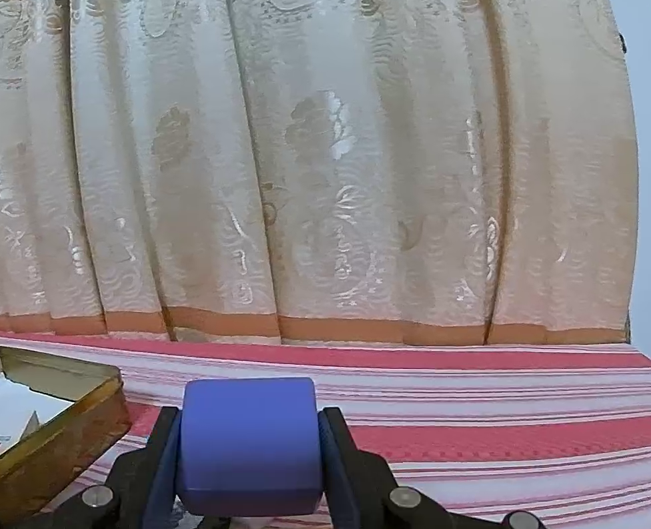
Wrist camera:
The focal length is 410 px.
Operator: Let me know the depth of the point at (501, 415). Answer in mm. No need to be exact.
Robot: 330
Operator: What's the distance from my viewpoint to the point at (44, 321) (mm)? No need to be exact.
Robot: 506
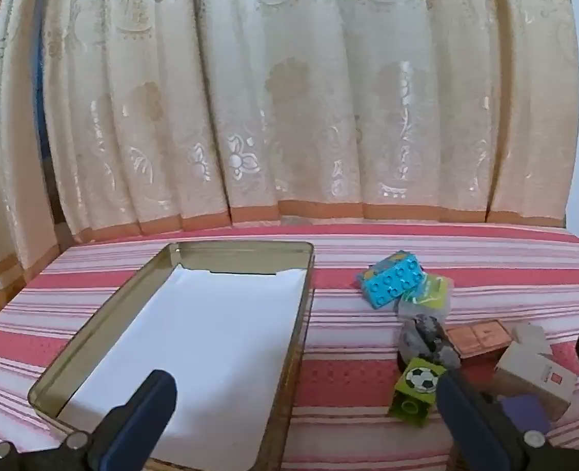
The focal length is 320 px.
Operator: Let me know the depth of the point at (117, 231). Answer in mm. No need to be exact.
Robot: 586
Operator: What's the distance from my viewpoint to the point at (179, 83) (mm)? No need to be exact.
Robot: 459
